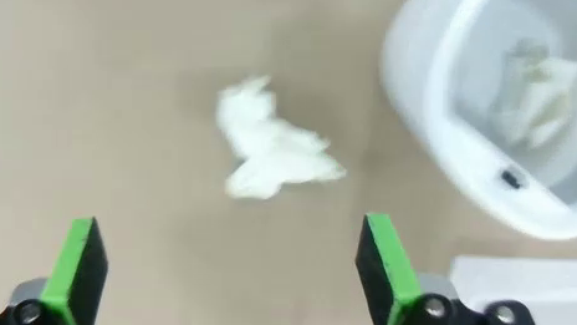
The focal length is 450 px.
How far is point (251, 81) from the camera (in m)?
0.322
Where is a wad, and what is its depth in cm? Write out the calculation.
Location: (271, 148)
Opposite edges: (258, 78), (286, 184)
Span in pixels = √((286 - 258)² + (184 - 78)²) = 110 px
Actual span ≈ 7.7 cm
Distance = focal length · actual span / span in pixels = 450 · 7.7 / 110 = 31.5 cm
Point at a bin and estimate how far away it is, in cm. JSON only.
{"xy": [458, 135], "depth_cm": 18.5}
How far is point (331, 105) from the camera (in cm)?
32.1
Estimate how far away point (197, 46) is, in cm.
32.0
